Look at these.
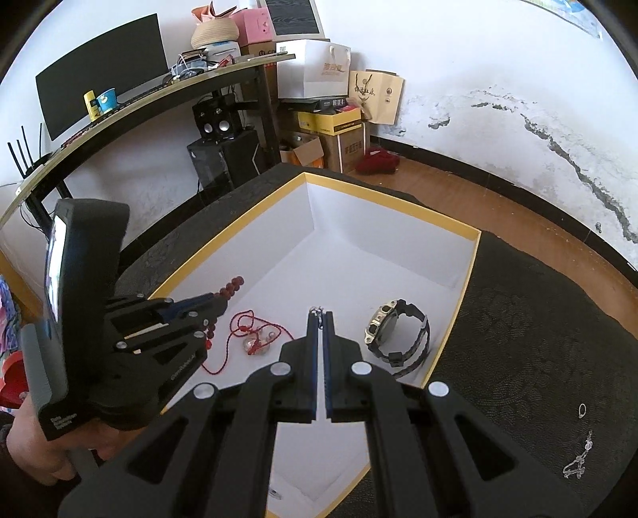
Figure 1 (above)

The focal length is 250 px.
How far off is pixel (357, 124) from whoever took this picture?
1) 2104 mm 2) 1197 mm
2
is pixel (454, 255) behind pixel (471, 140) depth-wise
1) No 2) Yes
1
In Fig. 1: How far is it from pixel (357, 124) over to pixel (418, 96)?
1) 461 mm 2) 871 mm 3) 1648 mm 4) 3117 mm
1
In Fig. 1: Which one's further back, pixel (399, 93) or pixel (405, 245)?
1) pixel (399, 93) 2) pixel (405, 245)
1
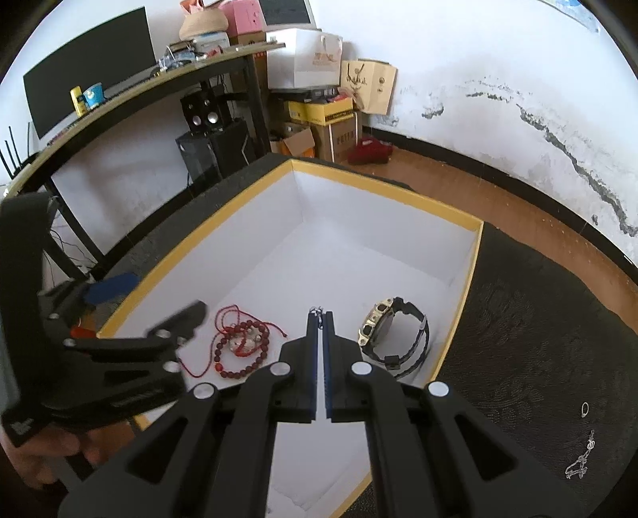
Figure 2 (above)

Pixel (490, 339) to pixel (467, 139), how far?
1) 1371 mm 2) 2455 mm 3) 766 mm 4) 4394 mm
1
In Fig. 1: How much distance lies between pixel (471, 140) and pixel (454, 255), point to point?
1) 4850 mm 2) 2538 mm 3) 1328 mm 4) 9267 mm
3
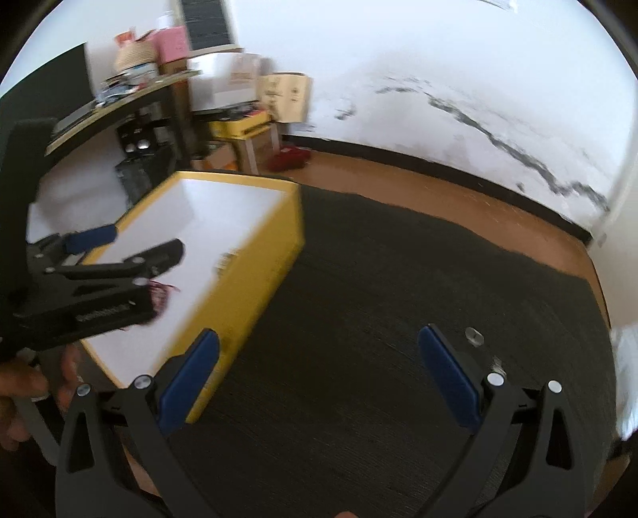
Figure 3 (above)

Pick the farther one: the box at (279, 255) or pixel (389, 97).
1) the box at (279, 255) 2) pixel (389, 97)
2
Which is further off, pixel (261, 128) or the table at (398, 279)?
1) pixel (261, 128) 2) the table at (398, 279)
1
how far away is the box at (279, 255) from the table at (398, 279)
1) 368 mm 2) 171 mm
2
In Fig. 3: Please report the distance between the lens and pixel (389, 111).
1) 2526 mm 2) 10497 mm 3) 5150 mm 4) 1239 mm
4
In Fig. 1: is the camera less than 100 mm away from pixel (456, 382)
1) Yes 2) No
2
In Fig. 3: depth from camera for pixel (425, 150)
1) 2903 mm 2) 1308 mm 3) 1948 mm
2
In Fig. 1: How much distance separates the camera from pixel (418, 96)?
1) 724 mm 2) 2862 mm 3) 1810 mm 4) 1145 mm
4
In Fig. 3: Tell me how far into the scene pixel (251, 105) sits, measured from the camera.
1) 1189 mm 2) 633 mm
1
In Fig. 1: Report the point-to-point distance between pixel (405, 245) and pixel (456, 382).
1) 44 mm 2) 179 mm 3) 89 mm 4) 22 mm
2
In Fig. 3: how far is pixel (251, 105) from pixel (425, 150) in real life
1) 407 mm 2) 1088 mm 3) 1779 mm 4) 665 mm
2
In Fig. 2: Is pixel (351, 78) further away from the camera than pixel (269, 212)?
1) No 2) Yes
2
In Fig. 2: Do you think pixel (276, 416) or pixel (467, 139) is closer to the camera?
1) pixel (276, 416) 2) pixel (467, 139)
1
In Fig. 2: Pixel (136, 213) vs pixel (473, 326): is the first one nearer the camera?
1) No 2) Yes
1
